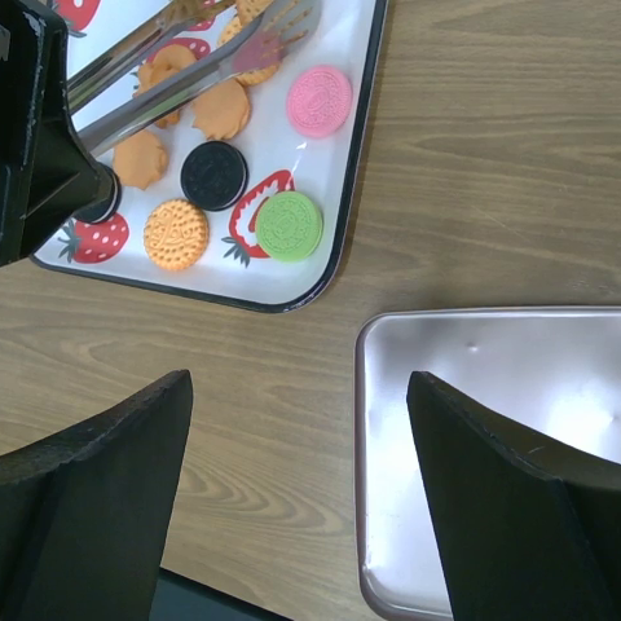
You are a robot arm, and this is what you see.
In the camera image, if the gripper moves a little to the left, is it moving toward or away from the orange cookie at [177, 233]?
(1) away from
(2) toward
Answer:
(2) toward
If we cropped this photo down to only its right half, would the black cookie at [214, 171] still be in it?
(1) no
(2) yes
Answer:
(1) no
